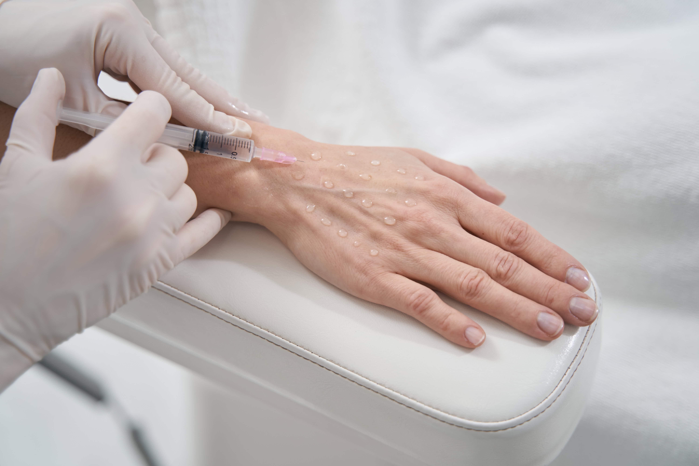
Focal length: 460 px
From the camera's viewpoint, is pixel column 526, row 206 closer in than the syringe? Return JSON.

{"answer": false}

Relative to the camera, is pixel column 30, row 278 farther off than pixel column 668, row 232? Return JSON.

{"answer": false}

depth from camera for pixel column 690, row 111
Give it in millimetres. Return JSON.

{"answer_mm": 236}

